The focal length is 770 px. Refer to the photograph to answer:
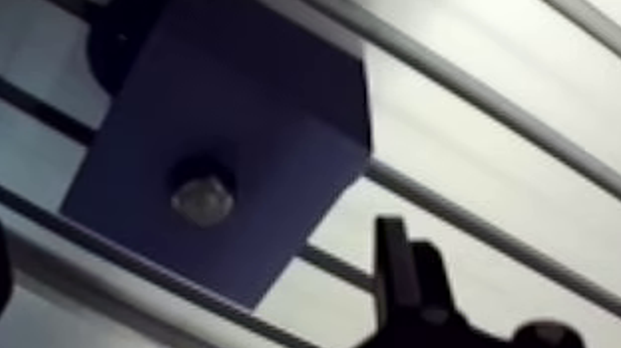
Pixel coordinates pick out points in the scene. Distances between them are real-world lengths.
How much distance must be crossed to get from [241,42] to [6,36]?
0.113 m

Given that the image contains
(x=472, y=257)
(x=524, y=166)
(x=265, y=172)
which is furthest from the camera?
(x=472, y=257)

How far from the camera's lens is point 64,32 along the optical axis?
11.18 inches

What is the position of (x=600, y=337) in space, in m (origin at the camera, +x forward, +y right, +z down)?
(0.356, 0.144, 0.082)

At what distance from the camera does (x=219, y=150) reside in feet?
0.748

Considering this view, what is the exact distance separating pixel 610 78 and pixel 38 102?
23.4 cm

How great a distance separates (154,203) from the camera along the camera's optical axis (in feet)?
0.780

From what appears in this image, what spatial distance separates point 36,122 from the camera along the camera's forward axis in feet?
0.998

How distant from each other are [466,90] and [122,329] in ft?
0.627

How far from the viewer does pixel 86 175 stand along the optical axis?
23.3cm

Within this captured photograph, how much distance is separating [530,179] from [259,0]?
134 mm

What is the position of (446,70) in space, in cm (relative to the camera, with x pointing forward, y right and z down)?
(29.6, 5.4, -4.1)

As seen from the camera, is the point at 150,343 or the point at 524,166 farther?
the point at 150,343

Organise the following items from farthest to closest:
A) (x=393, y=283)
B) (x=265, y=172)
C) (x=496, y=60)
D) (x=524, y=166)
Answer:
(x=524, y=166), (x=496, y=60), (x=265, y=172), (x=393, y=283)

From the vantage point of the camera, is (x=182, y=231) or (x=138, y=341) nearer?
(x=182, y=231)

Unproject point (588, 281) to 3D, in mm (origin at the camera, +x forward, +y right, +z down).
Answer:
(347, 133, 52)

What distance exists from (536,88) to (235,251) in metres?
0.135

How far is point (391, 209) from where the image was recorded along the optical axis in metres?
0.321

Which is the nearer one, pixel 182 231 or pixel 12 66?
pixel 182 231

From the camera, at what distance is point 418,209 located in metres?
0.320

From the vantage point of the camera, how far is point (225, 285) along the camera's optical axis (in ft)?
0.830

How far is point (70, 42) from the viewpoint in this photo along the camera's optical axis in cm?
28.6

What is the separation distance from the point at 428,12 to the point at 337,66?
0.136ft
